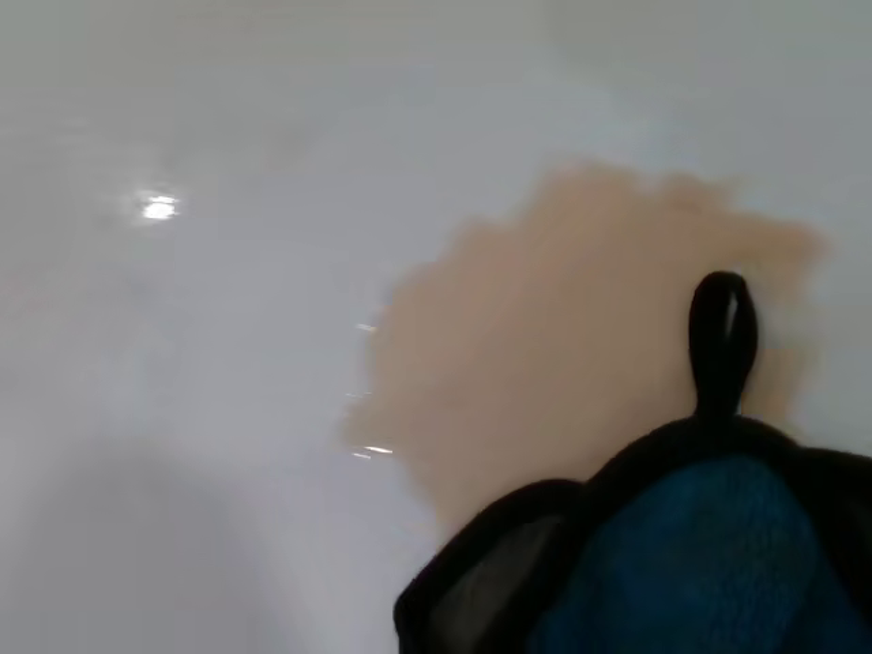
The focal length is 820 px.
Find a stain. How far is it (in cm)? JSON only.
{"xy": [527, 353], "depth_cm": 20.9}
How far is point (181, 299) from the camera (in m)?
0.22
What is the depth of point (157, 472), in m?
0.22
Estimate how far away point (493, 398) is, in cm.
20.8
